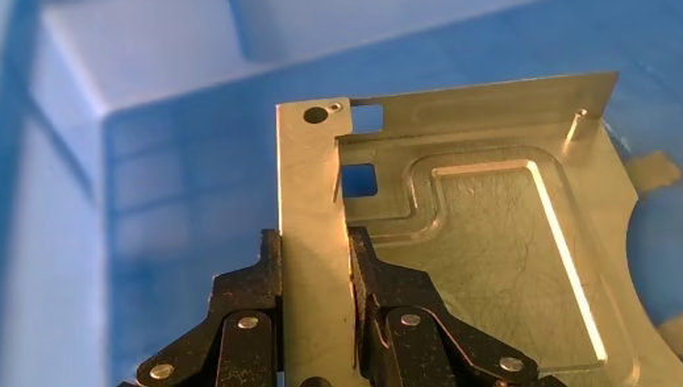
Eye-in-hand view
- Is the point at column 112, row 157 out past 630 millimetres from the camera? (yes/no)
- No
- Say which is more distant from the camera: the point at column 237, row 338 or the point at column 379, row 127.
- The point at column 379, row 127
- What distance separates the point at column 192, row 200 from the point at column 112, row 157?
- 59 millimetres
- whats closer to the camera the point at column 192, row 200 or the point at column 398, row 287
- The point at column 398, row 287
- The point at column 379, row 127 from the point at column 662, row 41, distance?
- 149 millimetres
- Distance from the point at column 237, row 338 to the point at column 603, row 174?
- 157 millimetres
